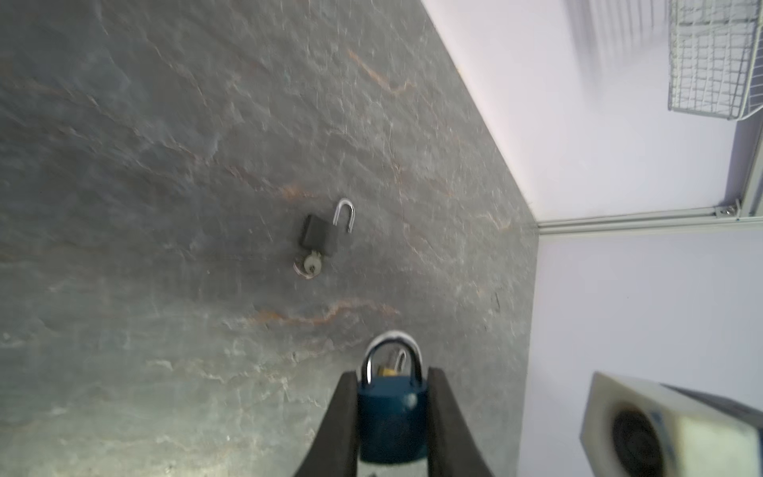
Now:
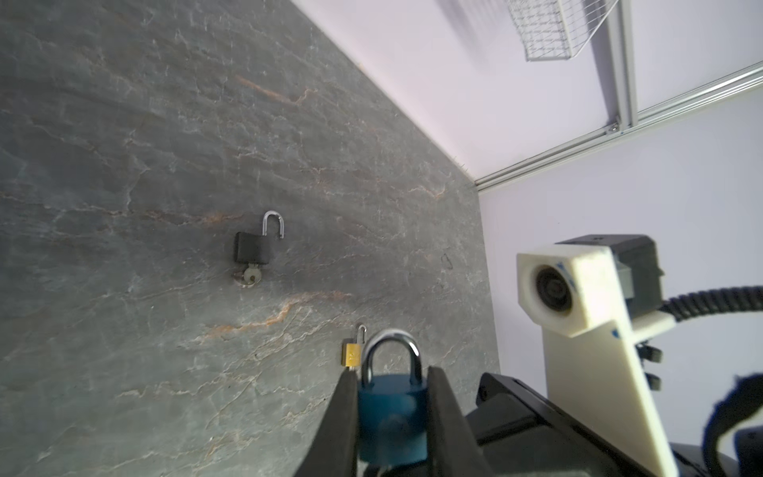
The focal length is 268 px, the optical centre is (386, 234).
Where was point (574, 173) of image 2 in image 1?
[661, 247]
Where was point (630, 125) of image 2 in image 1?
[751, 214]
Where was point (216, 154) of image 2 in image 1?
[308, 123]
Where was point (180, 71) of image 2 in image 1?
[296, 27]
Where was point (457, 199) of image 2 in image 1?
[518, 237]
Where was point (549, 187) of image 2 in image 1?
[625, 254]
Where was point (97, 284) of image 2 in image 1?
[162, 231]
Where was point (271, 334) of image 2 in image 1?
[314, 335]
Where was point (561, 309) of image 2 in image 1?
moved
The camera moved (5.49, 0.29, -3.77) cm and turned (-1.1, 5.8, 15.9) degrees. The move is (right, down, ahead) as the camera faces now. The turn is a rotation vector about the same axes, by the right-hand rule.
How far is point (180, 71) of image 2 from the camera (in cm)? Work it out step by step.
Same point in image 1: (296, 27)
Lens distortion: small, but non-square pixels can throw off triangulation
Depth ≈ 27.2 cm
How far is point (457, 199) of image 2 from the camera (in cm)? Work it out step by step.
Same point in image 1: (518, 237)
Lens distortion: small
With the camera's turn undone = (518, 237) rotated by (1.1, -5.8, -15.9) degrees = (482, 201)
Disparity in x = 482 - 457 = 25 px
Pixels from centre = 482 - 386 = 96 px
Depth = (focal length · move right - pixels from centre · move ahead) / disparity = (268 · 5.49 - 96 · (-3.77)) / 25 = (1471.32 - (-361.92)) / 25 = 1833.24 / 25 = 73.3 cm
